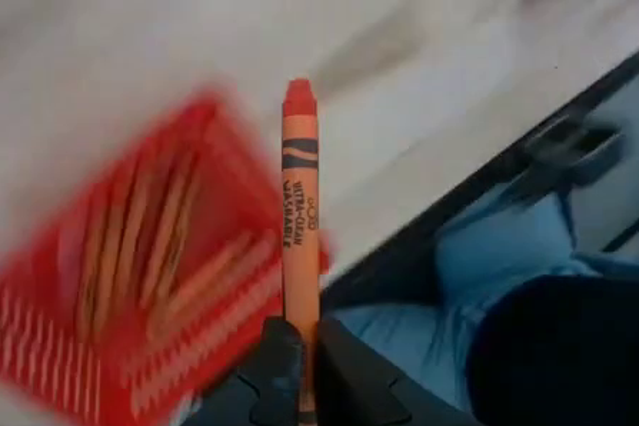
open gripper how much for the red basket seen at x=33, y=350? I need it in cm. Close to 12.0 cm.
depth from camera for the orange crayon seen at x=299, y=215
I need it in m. The orange crayon seen at x=299, y=215 sits about 0.099 m away.
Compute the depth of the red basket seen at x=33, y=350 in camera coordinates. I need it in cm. About 24.0 cm.
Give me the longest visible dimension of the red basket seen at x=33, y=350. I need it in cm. 17.6 cm.
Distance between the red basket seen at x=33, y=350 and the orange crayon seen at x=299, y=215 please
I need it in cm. Around 19.8 cm, point to point.
